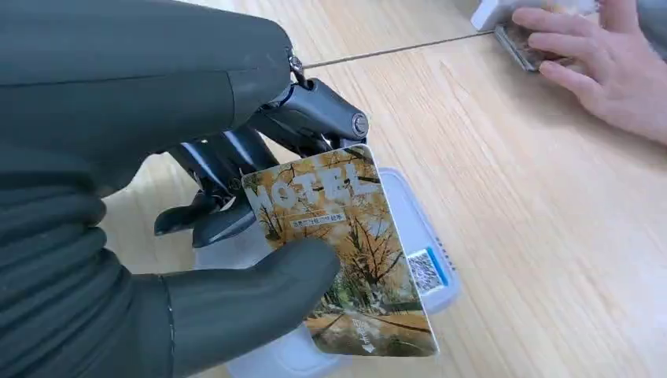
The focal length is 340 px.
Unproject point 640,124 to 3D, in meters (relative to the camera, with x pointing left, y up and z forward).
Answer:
(-0.262, 0.058, 0.289)

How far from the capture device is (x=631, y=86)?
0.281 m

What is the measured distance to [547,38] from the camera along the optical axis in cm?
29.6

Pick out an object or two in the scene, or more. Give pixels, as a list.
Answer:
- sensor (413,216)
- card (347,245)

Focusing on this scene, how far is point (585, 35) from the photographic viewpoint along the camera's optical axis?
287 mm

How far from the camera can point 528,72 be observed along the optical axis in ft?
1.080

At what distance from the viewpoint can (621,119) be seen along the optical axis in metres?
0.293

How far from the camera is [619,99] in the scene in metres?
0.286

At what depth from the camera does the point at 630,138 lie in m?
0.318

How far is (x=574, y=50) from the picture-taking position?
28.7 cm
